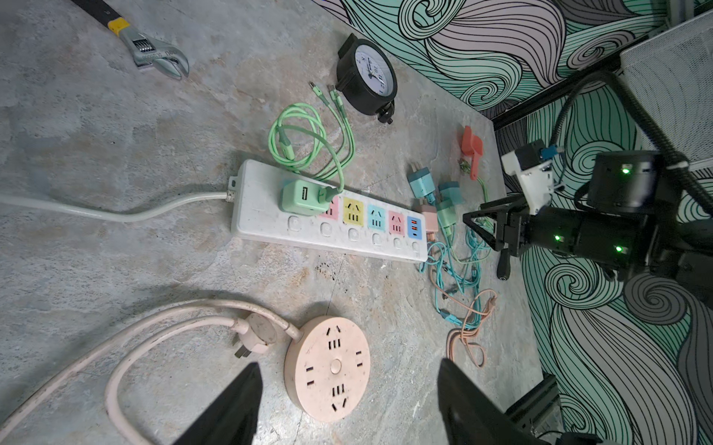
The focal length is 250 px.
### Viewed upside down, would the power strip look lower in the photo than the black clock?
no

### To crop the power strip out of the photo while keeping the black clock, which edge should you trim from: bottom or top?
bottom

